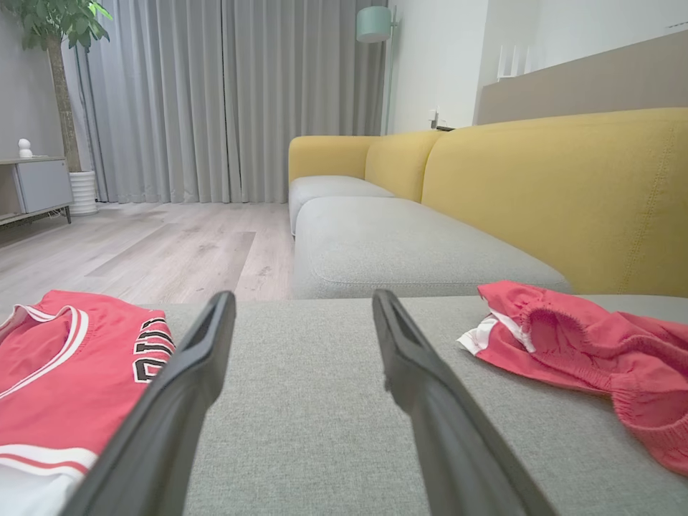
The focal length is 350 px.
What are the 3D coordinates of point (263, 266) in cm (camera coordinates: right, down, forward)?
(-40.9, 4.5, 174.5)

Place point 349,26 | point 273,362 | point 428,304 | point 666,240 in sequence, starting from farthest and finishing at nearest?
point 349,26 > point 666,240 > point 428,304 > point 273,362

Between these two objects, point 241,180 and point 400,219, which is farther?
point 241,180

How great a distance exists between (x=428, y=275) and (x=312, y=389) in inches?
18.58

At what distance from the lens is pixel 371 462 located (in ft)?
0.76

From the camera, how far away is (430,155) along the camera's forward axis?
1.71 meters

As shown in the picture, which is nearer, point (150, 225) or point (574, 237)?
point (574, 237)

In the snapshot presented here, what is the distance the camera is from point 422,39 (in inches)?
101.70

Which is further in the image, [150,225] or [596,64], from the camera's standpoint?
[150,225]

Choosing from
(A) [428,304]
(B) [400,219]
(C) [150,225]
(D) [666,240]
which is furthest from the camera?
(C) [150,225]

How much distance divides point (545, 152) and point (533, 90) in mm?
699

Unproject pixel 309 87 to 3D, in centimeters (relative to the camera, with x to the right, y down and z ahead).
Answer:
(-34.8, -168.8, 351.0)

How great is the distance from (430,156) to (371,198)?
360 millimetres

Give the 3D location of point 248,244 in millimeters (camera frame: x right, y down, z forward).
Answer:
(-592, -83, 2127)

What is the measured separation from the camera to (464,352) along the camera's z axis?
1.184 ft

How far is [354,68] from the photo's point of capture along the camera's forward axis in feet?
11.60

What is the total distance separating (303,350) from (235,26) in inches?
149.55

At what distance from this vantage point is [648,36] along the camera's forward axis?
1264 mm

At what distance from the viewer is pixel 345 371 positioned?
12.65 inches

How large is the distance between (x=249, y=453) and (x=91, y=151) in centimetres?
409.7

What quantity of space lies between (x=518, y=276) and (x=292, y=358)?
57.1 centimetres

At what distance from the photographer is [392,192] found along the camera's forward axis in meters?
2.15

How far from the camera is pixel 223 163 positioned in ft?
11.65
